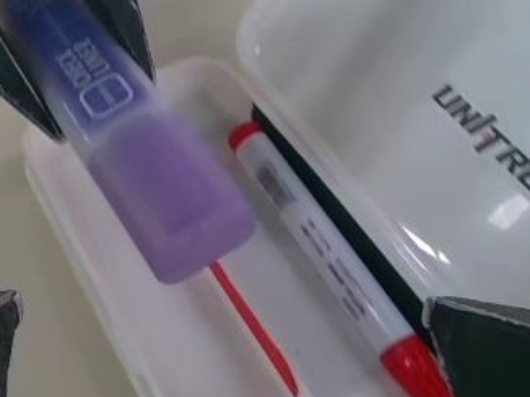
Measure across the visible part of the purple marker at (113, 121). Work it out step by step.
Physical span ≈ 2.5 cm
Endpoints: (74, 147), (159, 92)
Span in the image = √((159 - 74)² + (147 - 92)²) = 101 px
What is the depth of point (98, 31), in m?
0.171
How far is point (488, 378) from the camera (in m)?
0.086
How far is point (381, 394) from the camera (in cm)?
19.7
